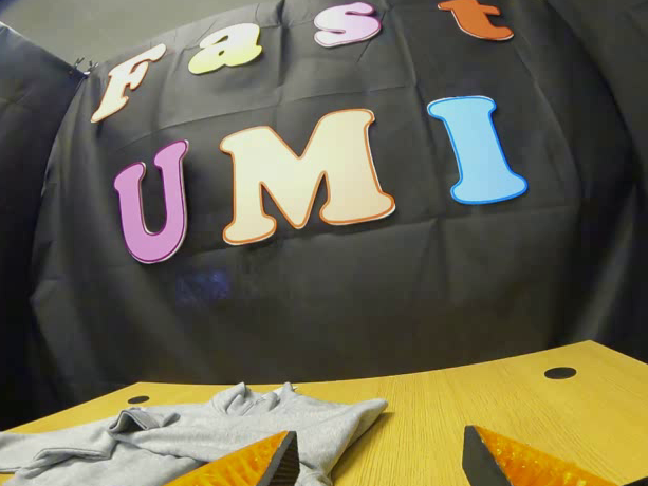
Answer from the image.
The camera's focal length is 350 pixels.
> Range to the surface at (223, 269)? No need to be exact.
around 73 centimetres
> Between the surface at (255, 357) and the surface at (555, 283), which is nearer the lens?
the surface at (555, 283)
> the surface at (478, 276) or the surface at (415, 446) nearer to camera
the surface at (415, 446)
> How long would a straight line from the surface at (255, 357) to the surface at (223, 269) be? No need to be exact.
around 23 centimetres
> Is the surface at (448, 220) in excess of 100 centimetres from the lens? Reply YES or NO.
NO
> Is it more than 30 centimetres from the camera to the surface at (603, 178)? Reply YES or NO.
YES
